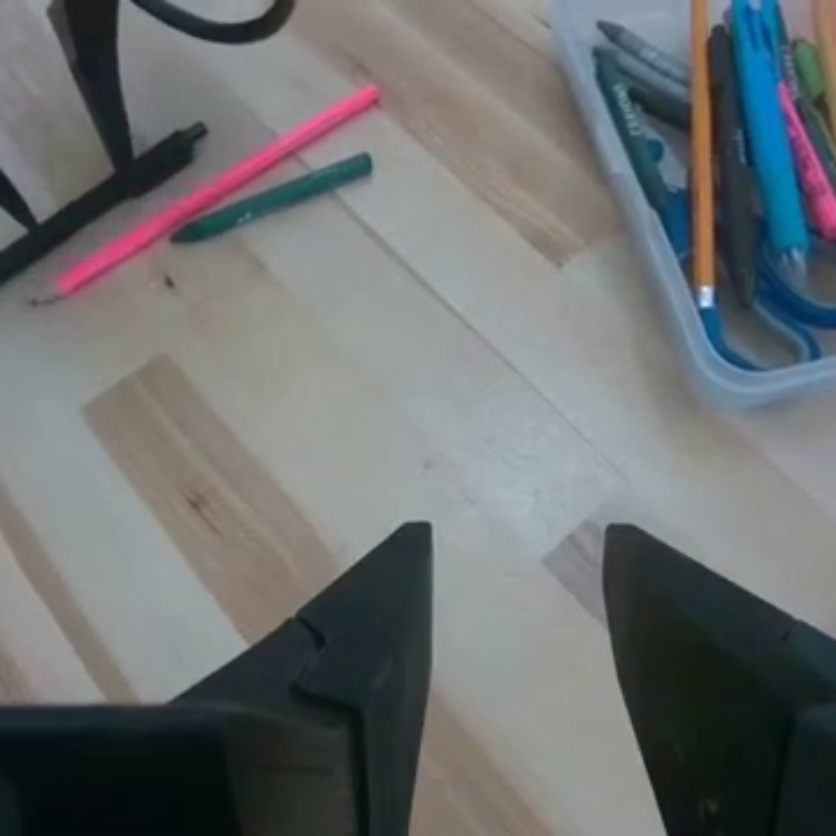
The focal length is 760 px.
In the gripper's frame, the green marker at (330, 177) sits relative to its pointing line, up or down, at 0.04 m up.
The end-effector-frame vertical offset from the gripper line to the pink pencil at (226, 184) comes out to 0.04 m up.
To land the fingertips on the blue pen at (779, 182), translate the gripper 0.11 m right, 0.04 m up and 0.20 m forward.
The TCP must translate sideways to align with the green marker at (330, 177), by 0.06 m left.
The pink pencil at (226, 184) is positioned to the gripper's left.
